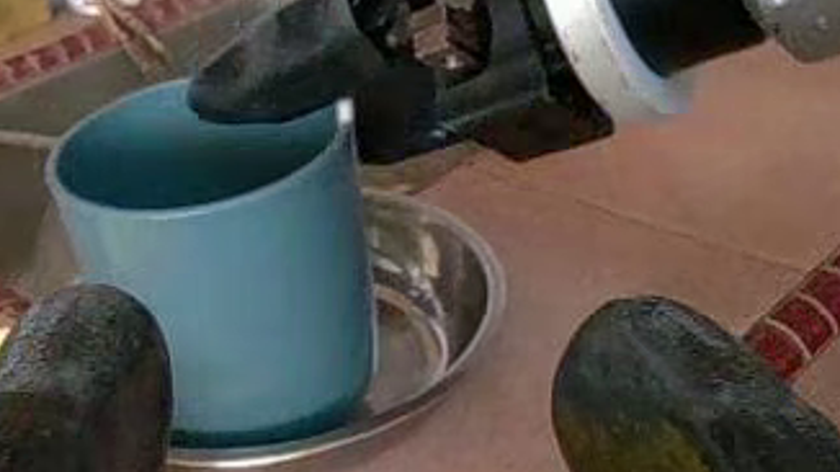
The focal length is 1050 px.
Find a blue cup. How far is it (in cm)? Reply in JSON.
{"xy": [225, 223], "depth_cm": 24.5}
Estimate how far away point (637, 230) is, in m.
0.382
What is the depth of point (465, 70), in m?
0.232
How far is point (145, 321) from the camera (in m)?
0.101
